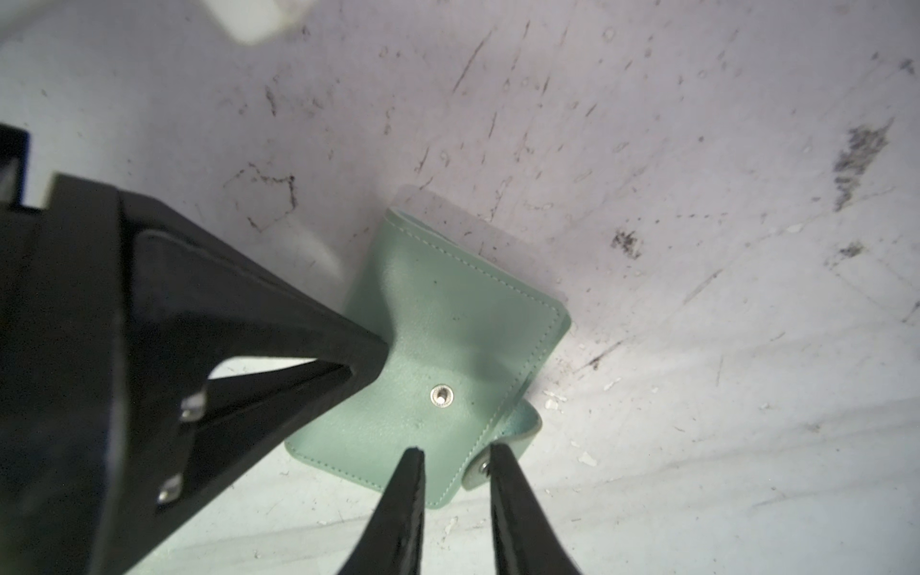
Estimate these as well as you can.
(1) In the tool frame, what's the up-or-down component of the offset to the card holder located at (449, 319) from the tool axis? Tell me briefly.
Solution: Should be 2.2 cm up.
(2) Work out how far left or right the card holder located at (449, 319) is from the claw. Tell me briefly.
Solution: About 0.3 cm to the left, I think.
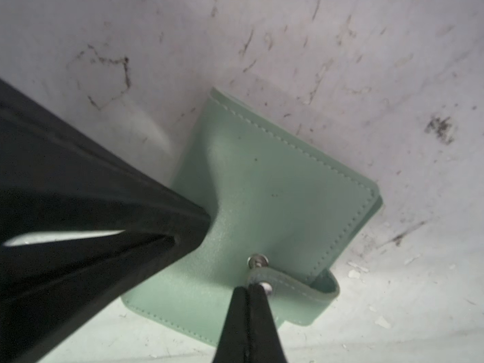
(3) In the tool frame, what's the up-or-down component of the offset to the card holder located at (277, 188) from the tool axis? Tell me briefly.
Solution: Should be 4.3 cm up.
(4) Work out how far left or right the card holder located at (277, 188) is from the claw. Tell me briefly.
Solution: About 1.1 cm to the right, I think.
